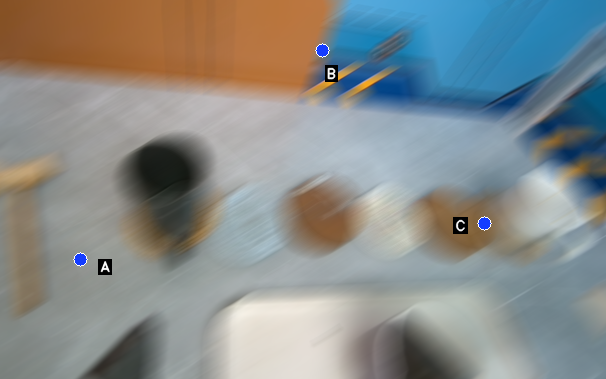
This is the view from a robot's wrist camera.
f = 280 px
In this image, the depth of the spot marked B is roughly 22.0 inches.
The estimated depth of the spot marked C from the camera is 20.5 inches.
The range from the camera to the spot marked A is 12.3 inches.
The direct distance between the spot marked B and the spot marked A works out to 20.3 inches.
